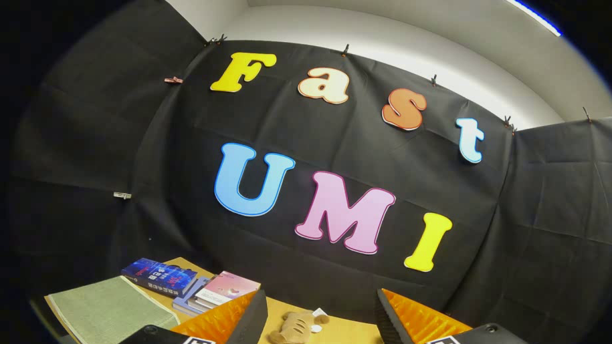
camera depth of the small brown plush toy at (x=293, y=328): 48.7 centimetres
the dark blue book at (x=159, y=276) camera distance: 56.8 centimetres
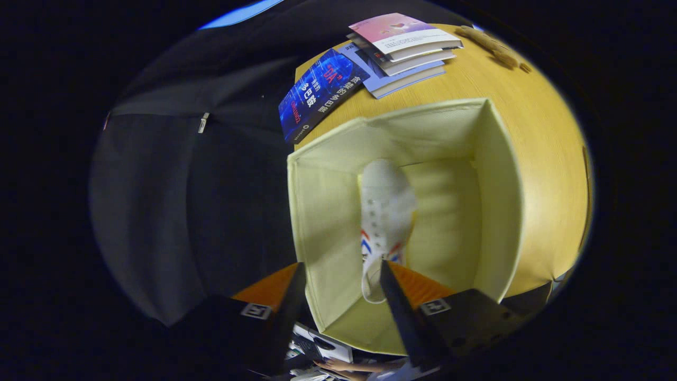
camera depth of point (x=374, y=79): 25.7 centimetres
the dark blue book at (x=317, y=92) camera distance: 31.2 centimetres
